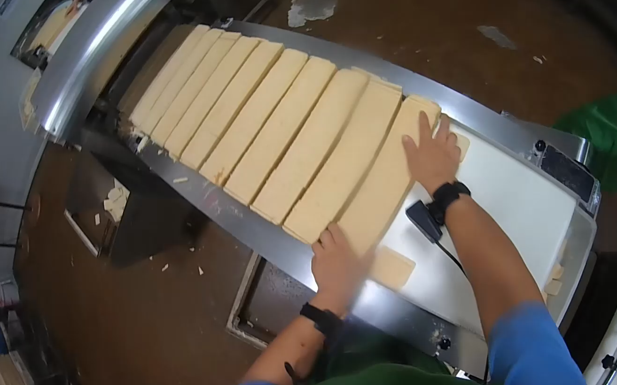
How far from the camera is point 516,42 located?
5.796 feet

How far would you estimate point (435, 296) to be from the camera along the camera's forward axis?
19.30 inches

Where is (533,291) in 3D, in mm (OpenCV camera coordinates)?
(262, 117, 251)

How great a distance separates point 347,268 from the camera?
1.600 ft

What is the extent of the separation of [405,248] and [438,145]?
20.9cm

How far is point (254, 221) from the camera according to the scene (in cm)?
63.1

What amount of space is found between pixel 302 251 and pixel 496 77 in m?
1.992

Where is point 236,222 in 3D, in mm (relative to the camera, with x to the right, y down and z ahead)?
(-165, 67, 646)

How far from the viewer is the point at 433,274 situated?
50.1cm

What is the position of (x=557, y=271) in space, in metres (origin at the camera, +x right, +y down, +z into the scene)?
(0.912, 0.288, 0.748)

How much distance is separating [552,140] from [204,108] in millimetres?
879

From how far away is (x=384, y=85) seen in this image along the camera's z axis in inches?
22.64

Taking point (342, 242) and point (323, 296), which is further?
point (342, 242)

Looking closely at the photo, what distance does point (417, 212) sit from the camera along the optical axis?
438 mm

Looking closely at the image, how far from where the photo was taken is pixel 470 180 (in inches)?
20.93

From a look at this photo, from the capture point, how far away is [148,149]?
31.80 inches

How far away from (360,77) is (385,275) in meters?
0.422

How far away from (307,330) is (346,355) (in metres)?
0.175

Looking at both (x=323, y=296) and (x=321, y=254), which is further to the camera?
(x=321, y=254)

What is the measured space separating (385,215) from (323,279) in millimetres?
159
